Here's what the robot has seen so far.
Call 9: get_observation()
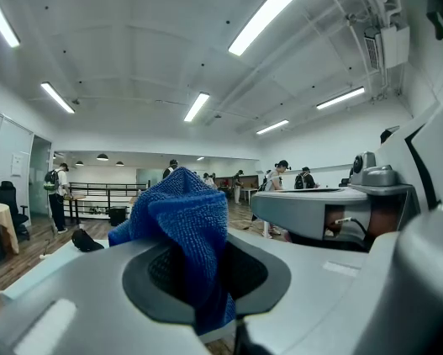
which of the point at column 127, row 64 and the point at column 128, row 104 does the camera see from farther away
The point at column 128, row 104
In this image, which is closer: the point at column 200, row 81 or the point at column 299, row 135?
The point at column 200, row 81
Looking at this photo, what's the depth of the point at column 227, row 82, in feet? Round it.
~8 feet
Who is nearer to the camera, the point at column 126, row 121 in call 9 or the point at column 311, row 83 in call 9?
The point at column 311, row 83 in call 9
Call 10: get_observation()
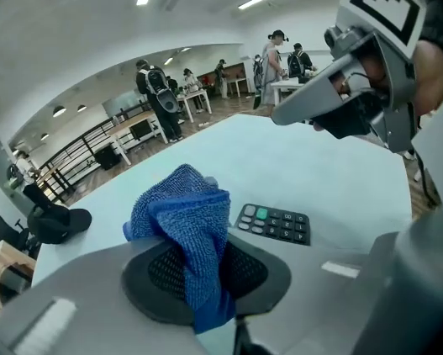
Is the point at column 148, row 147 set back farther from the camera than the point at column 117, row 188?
Yes
